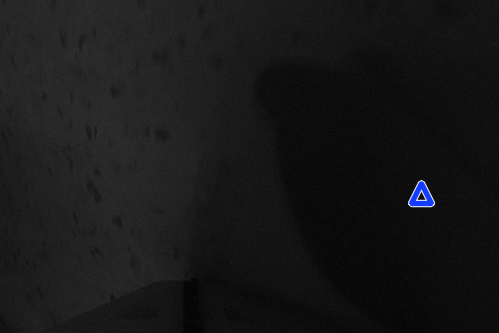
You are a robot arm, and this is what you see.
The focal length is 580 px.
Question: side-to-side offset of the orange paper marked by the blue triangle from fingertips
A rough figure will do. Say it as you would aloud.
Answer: twenty-two millimetres to the right

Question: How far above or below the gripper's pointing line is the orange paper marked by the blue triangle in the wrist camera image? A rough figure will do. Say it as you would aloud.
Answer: thirty-seven millimetres up

